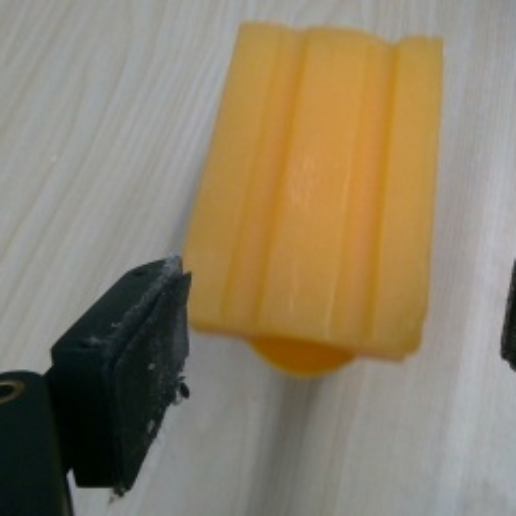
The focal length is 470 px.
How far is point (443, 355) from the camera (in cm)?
20.5
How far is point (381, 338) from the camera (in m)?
0.12
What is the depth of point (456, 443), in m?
0.19
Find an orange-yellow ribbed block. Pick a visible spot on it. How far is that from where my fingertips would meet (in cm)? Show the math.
Where the fingertips would meet: at (347, 284), depth ≈ 11.2 cm
Orange-yellow ribbed block: at (310, 241), depth ≈ 13.2 cm
Ahead = object depth - fingertip depth = 13.2 - 11.2 = 2.0 cm
Right of the fingertips ≈ -0.9 cm
Down from the fingertips ≈ -1.1 cm
Total distance = √(ahead² + right² + down²) = √(2.0² + (-0.9)² + (-1.1)²) = 2.5 cm
